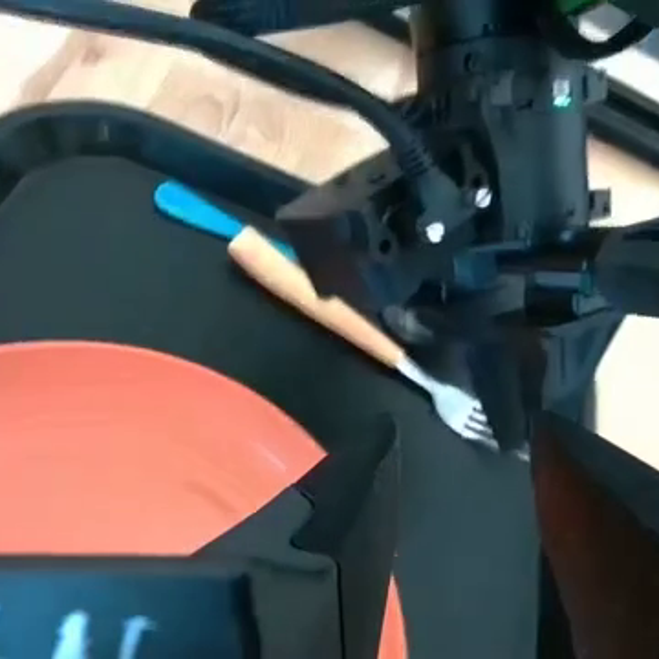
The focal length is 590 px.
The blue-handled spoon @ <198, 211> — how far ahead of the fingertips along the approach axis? Approximately 9.1 in.
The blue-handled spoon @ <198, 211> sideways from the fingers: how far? 4.9 in left.
